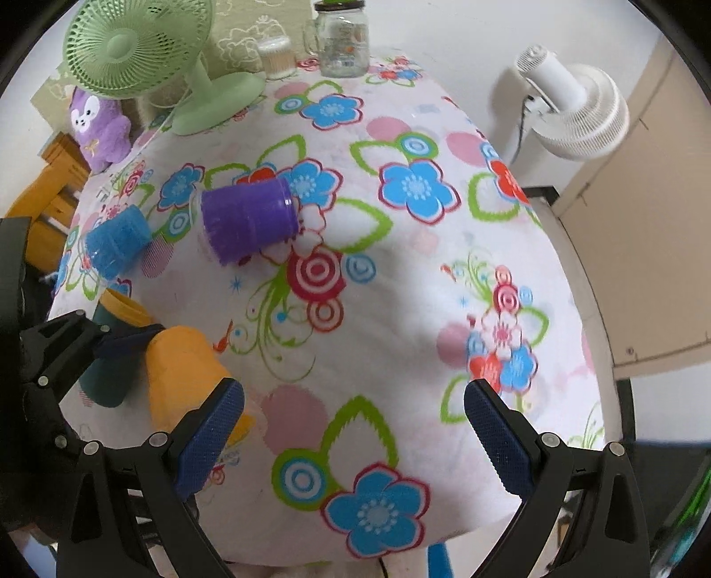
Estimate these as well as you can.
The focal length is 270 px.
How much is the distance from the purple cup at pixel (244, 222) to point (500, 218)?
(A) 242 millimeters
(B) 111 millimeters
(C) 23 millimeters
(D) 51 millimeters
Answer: A
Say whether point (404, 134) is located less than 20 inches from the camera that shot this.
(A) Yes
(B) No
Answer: A
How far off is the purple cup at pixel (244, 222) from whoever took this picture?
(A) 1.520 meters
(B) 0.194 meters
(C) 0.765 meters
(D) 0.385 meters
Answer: B
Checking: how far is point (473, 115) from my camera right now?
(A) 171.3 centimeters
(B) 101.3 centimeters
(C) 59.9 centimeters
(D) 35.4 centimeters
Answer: C
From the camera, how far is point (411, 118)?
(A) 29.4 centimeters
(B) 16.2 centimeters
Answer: A
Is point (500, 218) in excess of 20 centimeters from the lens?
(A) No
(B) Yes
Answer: B
